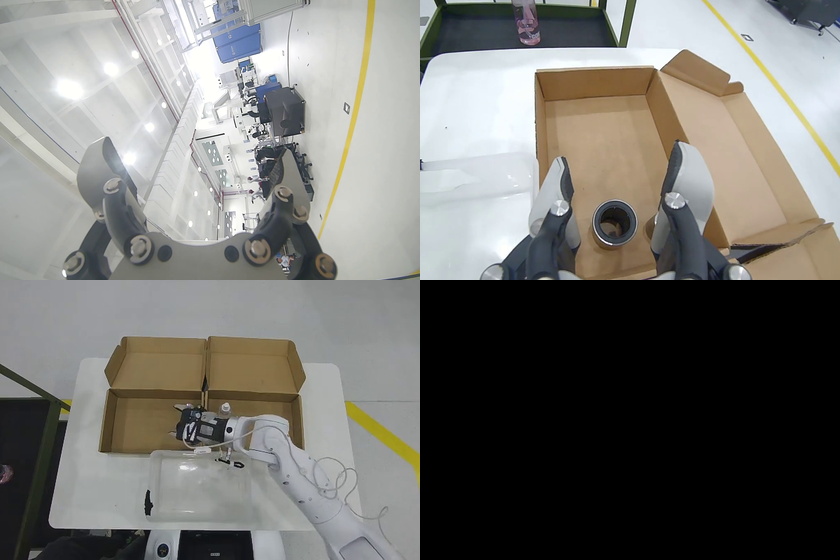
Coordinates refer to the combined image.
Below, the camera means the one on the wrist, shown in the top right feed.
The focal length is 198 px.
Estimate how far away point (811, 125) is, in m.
1.466
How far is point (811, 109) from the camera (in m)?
1.567
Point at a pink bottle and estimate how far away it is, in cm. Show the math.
Position in the image: (525, 9)
Opposite edges: (513, 10), (536, 6)
Span in the image = sqrt((536 - 513)^2 + (10 - 6)^2) = 23 px
Real span ≈ 7.6 cm
Distance from the camera = focal length * real span / span in the image = 198 * 7.6 / 23 = 65.4 cm
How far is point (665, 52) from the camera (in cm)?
50.5
